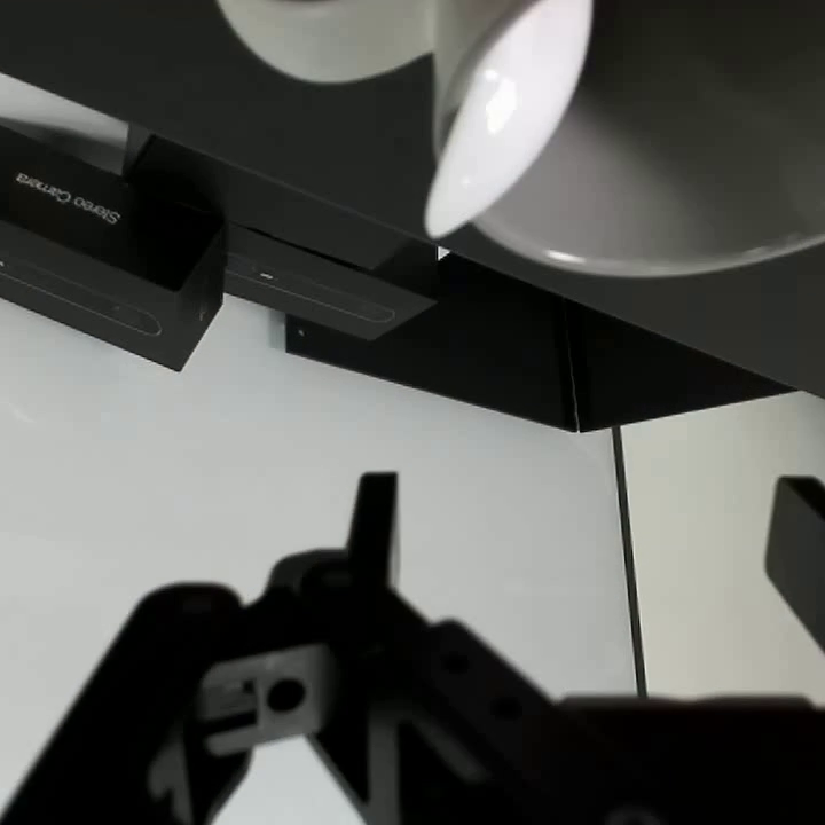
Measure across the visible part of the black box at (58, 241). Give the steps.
Physical span ≈ 11.8 cm
Edges: (30, 309), (91, 166)
Span in pixels = √((91 − 30)² + (309 − 166)²) = 155 px
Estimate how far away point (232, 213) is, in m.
0.600
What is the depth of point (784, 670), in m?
1.316
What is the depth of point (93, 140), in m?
0.630
